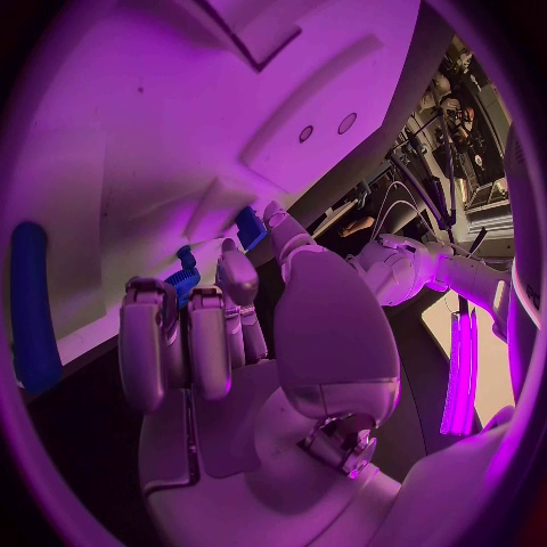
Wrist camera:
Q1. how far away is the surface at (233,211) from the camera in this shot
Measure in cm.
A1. Roughly 12.2cm

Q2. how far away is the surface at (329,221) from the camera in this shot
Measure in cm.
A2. Roughly 147.5cm

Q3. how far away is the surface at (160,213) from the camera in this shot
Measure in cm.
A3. Roughly 7.5cm

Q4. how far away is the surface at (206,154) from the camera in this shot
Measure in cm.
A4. Roughly 6.8cm

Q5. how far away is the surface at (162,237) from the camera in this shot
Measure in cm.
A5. Roughly 9.3cm

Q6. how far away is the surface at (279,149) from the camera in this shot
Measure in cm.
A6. Roughly 9.0cm

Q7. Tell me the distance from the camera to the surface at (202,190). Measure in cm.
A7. Roughly 8.8cm

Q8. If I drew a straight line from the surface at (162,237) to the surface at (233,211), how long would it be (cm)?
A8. Roughly 5.8cm

